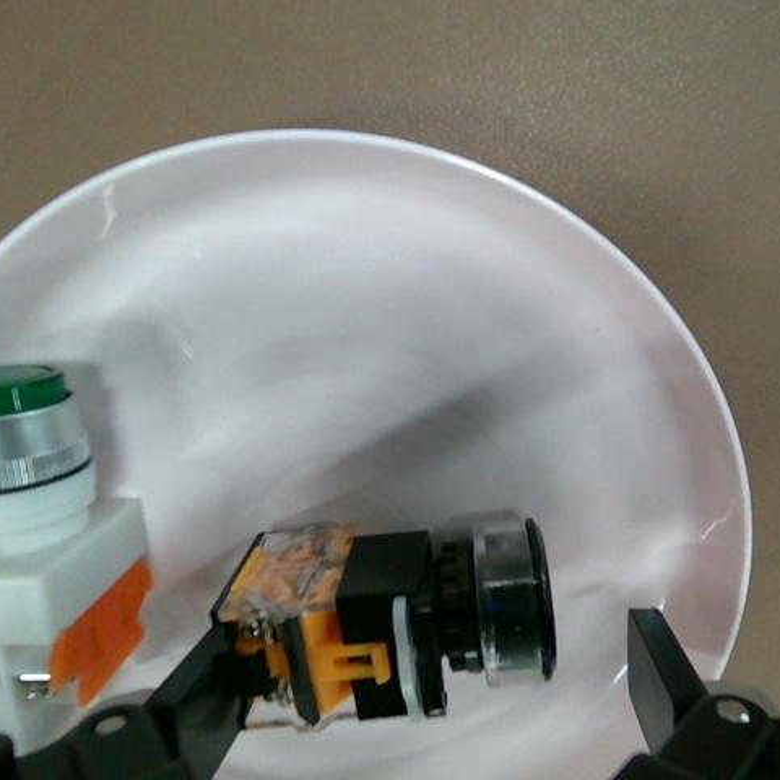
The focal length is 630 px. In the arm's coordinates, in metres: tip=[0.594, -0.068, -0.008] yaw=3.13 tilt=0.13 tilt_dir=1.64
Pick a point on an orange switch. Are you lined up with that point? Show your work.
Orange switch: at (385, 619)
Going straight down, the gripper lands at: (441, 621)
Gap right in the picture ≈ -0.009 m
Gap up in the picture ≈ 0.026 m
Picture right, in the arm's axes = (cos(yaw), sin(yaw)) = (cos(3.13), sin(3.13)) = (-1.000, 0.012)
Picture up, in the arm's axes = (-sin(yaw), cos(yaw)) = (-0.012, -1.000)
Move = gap right · picture right + gap up · picture up = -0.009 · (-1.000, 0.012) + 0.026 · (-0.012, -1.000) = (0.009, -0.026) m
New position = tip + move = (0.594, -0.068) + (0.009, -0.026) = (0.603, -0.094) m
Distance to move = √(0.009² + (-0.026)²) = 0.028 m
Lined up (within 0.02 m)? 0.028 ≥ 0.02, so no
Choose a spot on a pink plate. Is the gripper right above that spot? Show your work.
Pink plate: at (447, 324)
Going straight down, the gripper lands at: (441, 621)
Gap right in the picture ≈ 0.004 m
Gap up in the picture ≈ 0.079 m
Picture right, in the arm's axes = (cos(yaw), sin(yaw)) = (cos(3.13), sin(3.13)) = (-1.000, 0.012)
Picture up, in the arm's axes = (-sin(yaw), cos(yaw)) = (-0.012, -1.000)
Move = gap right · picture right + gap up · picture up = 0.004 · (-1.000, 0.012) + 0.079 · (-0.012, -1.000) = (-0.005, -0.079) m
New position = tip + move = (0.594, -0.068) + (-0.005, -0.079) = (0.589, -0.147) m
Distance to move = √((-0.005)² + (-0.079)²) = 0.079 m
Lined up (within 0.02 m)? 0.079 ≥ 0.02, so no
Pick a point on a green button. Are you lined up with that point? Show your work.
Green button: at (25, 472)
Going straight down, the gripper lands at: (441, 621)
Gap right in the picture ≈ -0.077 m
Gap up in the picture ≈ 0.055 m
Picture right, in the arm's axes = (cos(yaw), sin(yaw)) = (cos(3.13), sin(3.13)) = (-1.000, 0.012)
Picture up, in the arm's axes = (-sin(yaw), cos(yaw)) = (-0.012, -1.000)
Move = gap right · picture right + gap up · picture up = -0.077 · (-1.000, 0.012) + 0.055 · (-0.012, -1.000) = (0.076, -0.056) m
New position = tip + move = (0.594, -0.068) + (0.076, -0.056) = (0.670, -0.124) m
Distance to move = √(0.076² + (-0.056)²) = 0.094 m
Lined up (within 0.02 m)? 0.094 ≥ 0.02, so no
